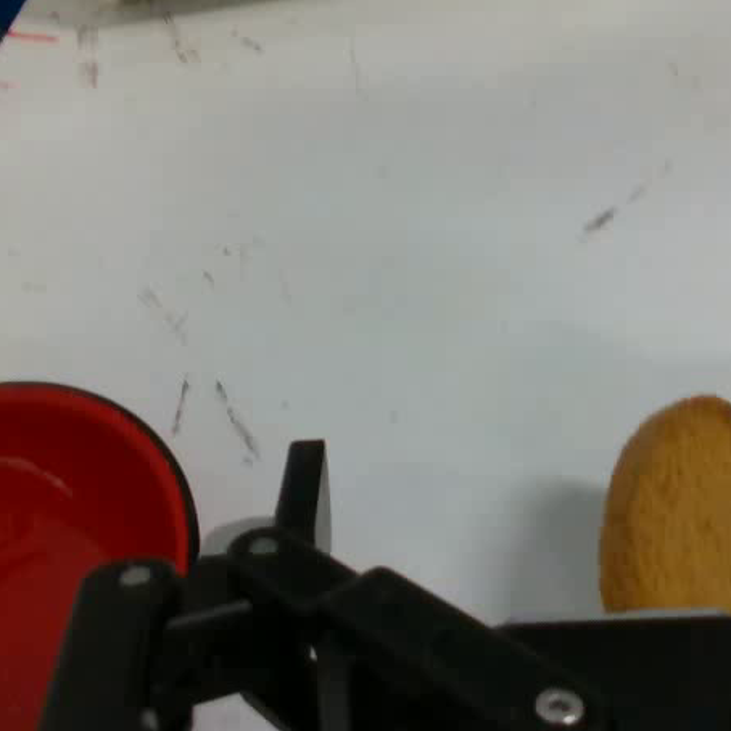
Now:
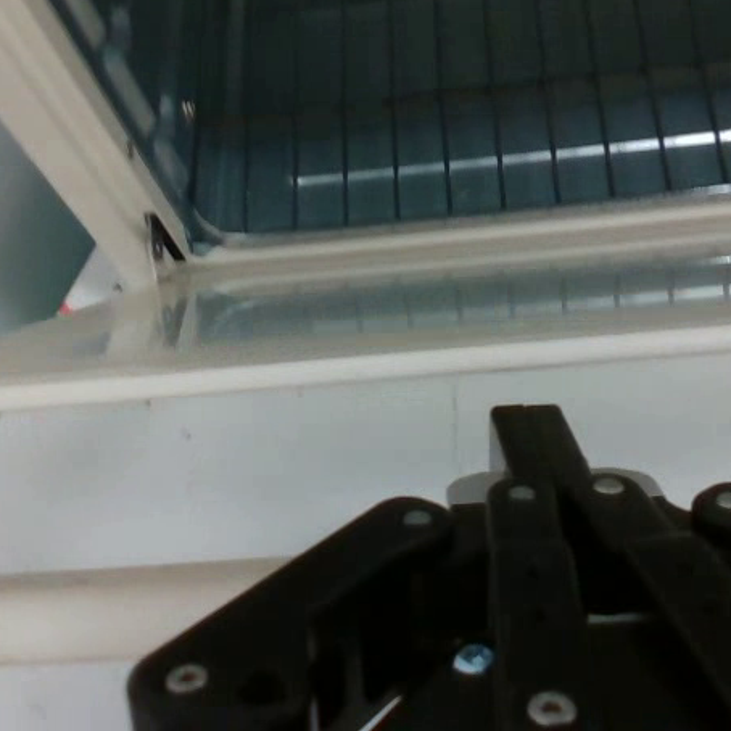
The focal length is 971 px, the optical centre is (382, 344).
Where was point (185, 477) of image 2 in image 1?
[125, 111]
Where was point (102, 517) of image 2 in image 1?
[56, 143]
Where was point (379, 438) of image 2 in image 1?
[283, 70]
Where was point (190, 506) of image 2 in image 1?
[133, 127]
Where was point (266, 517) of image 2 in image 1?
[199, 124]
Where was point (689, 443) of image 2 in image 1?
[518, 42]
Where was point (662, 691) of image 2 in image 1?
on the gripper
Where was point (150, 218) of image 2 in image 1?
out of view
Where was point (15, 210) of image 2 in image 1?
out of view
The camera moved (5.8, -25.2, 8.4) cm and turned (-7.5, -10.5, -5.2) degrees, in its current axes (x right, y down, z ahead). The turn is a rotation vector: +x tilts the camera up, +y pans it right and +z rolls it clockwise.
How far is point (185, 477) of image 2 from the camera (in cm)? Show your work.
In image 1: (125, 111)
Lens distortion: small
With the camera's turn undone = (125, 111) rotated by (7.5, 10.5, 5.2) degrees = (330, -35)
Disparity in y = -35 - 477 = -512 px
Pixels from centre = -35 - 344 = -379 px
Depth = (focal length * move down - pixels from centre * move ahead) / disparity = (971 * (-25.2) - (-379) * 8.4) / (-512) = (-24469.2 - (-3183.6)) / (-512) = -21285.6 / (-512) = 41.6 cm
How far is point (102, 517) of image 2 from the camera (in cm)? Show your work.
In image 1: (56, 143)
Lens distortion: small
With the camera's turn undone = (56, 143) rotated by (7.5, 10.5, 5.2) degrees = (261, -4)
Disparity in y = -4 - 517 = -521 px
Pixels from centre = -4 - 344 = -348 px
Depth = (focal length * move down - pixels from centre * move ahead) / disparity = (971 * (-25.2) - (-348) * 8.4) / (-521) = (-24469.2 - (-2923.2)) / (-521) = -21546 / (-521) = 41.4 cm
